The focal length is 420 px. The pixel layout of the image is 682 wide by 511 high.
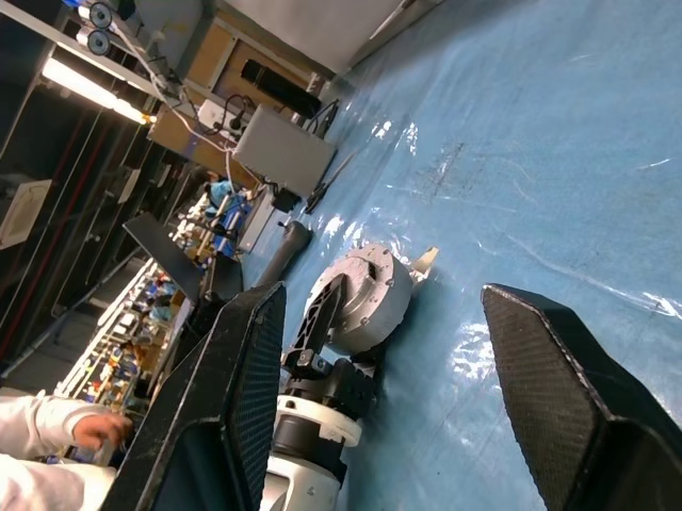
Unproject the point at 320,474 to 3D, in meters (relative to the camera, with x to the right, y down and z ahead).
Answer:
(-0.009, 0.126, 0.248)

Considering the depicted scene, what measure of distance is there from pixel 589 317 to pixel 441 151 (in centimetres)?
25.3

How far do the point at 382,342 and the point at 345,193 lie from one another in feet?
1.114

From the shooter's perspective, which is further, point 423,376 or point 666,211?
point 423,376

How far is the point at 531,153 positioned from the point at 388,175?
0.763 ft

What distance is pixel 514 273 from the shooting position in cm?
24.5

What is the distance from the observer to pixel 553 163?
10.15 inches

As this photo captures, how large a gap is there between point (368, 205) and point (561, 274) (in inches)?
12.60

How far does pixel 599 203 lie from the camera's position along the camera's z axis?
0.700 ft

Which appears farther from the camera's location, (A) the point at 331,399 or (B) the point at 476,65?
(B) the point at 476,65

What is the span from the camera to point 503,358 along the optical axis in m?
0.093

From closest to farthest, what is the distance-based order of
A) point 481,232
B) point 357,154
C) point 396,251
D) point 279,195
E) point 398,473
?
point 398,473 < point 481,232 < point 396,251 < point 357,154 < point 279,195

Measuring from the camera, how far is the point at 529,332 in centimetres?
8.0

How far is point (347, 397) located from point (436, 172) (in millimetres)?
226

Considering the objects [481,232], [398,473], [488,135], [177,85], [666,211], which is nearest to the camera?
[666,211]

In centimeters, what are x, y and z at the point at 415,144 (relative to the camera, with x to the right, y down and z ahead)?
(8.9, -13.1, 47.3)

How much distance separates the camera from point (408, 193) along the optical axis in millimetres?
428

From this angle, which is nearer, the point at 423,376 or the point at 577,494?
the point at 577,494

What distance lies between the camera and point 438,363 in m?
0.267

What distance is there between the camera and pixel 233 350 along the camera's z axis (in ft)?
0.228

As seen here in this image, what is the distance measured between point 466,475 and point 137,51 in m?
0.835

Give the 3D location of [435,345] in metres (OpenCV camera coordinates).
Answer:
(0.066, 0.056, 0.279)

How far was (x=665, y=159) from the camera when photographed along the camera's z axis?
19.2cm
